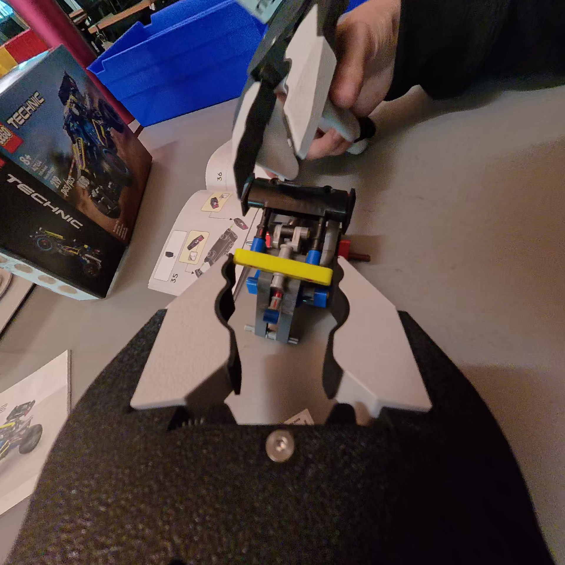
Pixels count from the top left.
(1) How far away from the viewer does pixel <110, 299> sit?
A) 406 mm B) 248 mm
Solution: B
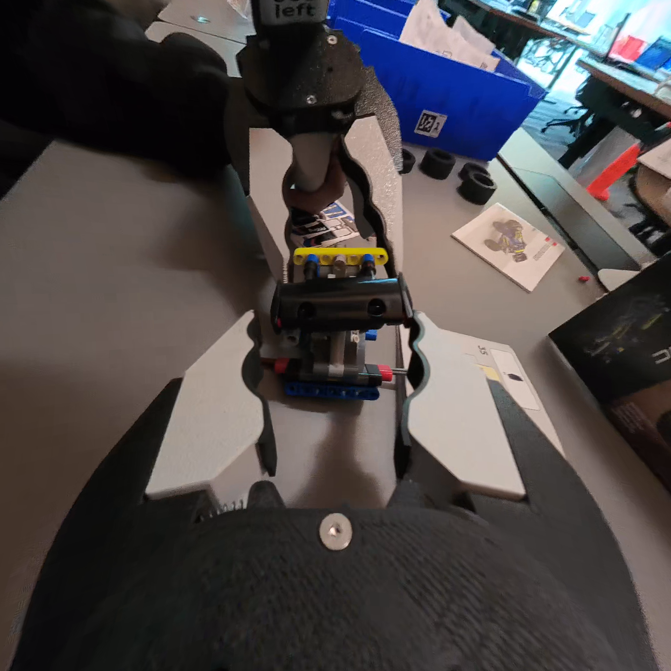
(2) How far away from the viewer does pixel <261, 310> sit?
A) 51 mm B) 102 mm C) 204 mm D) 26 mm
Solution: C
